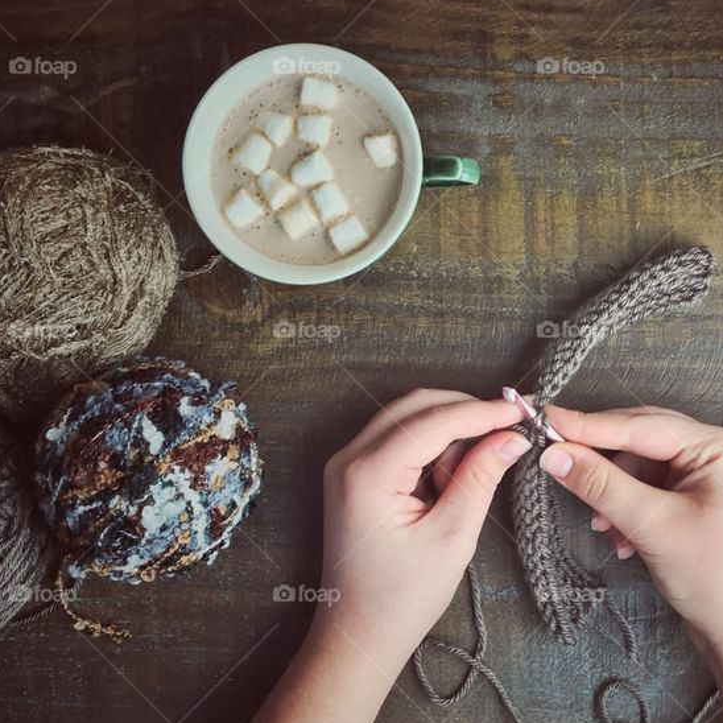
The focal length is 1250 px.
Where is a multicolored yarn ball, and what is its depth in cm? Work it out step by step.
Location: (144, 474)
Endpoints: (60, 590), (213, 384)
Apparent span = √((213 − 60)² + (590 − 384)²) = 257 px
Actual span ≈ 11.8 cm
Depth = focal length × actual span / apparent span = 1250 × 11.8 / 257 = 57.4 cm
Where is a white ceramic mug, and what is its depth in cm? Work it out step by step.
Location: (310, 65)
Endpoints: (186, 147), (476, 170)
Apparent span = √((476 − 186)² + (170 − 147)²) = 291 px
Actual span ≈ 13.7 cm
Depth = focal length × actual span / apparent span = 1250 × 13.7 / 291 = 58.8 cm
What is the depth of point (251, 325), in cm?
65.0
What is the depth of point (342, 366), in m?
0.651
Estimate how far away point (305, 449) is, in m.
0.649
